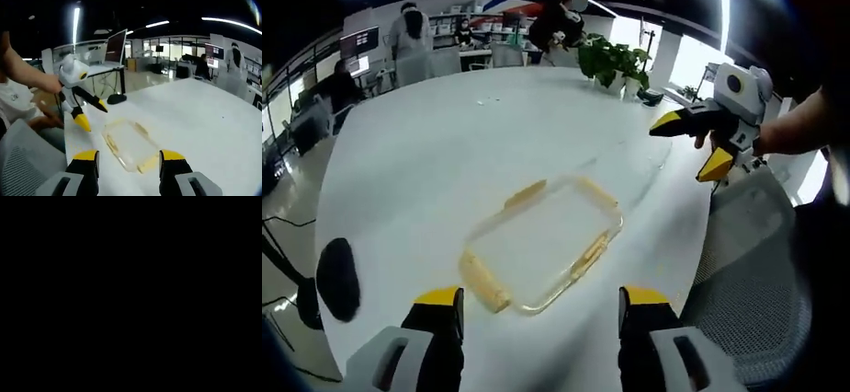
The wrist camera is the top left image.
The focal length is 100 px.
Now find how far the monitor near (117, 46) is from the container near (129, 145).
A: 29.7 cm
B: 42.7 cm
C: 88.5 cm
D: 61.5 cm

D

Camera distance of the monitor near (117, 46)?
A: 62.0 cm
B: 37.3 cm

A

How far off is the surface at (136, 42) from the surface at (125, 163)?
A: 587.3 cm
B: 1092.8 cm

A

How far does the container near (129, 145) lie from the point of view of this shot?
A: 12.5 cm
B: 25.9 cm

B

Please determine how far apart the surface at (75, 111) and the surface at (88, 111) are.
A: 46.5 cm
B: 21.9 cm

B

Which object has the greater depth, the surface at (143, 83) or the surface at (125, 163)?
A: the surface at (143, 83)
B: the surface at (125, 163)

A

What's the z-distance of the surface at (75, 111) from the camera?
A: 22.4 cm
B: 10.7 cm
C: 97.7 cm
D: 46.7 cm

A

